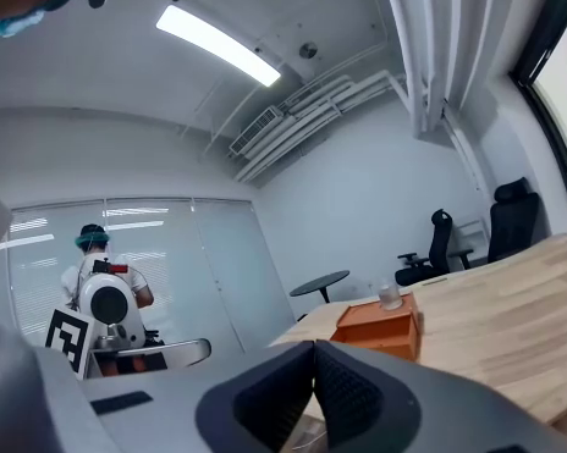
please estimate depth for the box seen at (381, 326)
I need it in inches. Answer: Estimated at 17.2 inches.
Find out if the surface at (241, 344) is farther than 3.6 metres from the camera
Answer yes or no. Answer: no
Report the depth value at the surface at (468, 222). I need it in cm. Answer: Maybe 149.3 centimetres.
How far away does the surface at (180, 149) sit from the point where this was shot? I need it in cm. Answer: Approximately 261.6 centimetres.
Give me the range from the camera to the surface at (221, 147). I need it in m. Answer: Estimated at 3.210 metres.
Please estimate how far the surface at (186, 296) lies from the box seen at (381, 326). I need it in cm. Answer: Just about 212.7 centimetres.
